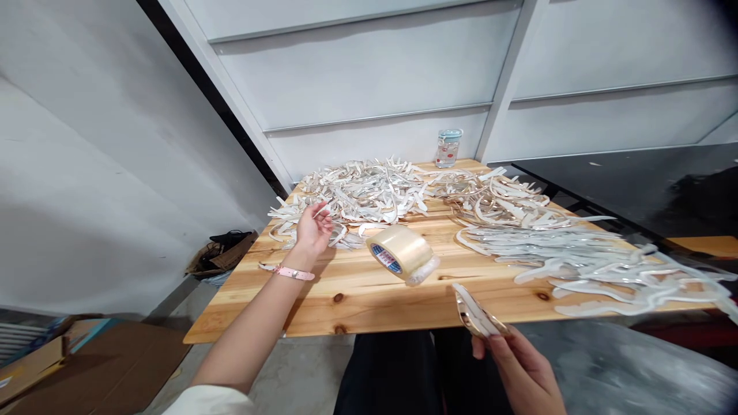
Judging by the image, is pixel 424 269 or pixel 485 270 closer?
pixel 424 269

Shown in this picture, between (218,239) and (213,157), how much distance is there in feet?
2.341

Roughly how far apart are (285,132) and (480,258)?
2.789 feet

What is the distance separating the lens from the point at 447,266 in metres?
0.339

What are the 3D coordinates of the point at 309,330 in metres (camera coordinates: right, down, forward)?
(-0.091, 0.244, 0.271)

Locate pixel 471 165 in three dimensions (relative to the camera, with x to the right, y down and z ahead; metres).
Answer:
(0.434, -0.246, 0.783)

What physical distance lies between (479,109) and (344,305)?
3.006ft

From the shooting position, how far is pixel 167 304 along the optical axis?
1.097 metres

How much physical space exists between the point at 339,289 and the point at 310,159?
0.718 meters

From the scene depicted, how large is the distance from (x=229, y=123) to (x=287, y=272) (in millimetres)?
1449

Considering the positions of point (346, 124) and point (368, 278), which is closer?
point (368, 278)

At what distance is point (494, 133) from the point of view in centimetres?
69.1

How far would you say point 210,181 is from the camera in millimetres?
1114

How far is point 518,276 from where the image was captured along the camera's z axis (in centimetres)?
30.8

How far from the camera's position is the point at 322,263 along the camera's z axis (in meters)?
0.382

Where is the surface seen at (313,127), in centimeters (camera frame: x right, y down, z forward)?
(-22.5, -42.5, 72.0)

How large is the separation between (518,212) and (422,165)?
1.711 feet

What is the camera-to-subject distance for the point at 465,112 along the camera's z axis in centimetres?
69.3

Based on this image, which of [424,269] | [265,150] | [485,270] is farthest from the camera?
[265,150]

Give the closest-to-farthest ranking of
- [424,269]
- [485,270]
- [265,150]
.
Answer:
[424,269]
[485,270]
[265,150]

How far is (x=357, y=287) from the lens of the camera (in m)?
0.320

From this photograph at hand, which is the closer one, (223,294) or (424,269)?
(424,269)

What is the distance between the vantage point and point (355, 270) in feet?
1.165
